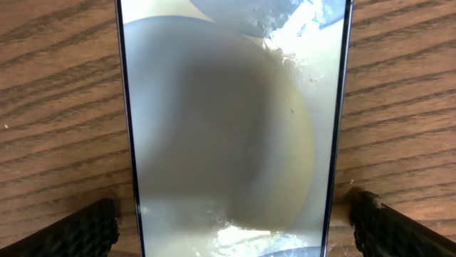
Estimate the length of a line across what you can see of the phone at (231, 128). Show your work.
Actual size ≈ 8.2 cm
Edge pixels: (128, 128), (338, 128)
Size in the image = 338 − 128 = 210 px
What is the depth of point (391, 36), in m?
0.08
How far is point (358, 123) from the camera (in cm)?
8.9
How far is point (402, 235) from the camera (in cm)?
6.9
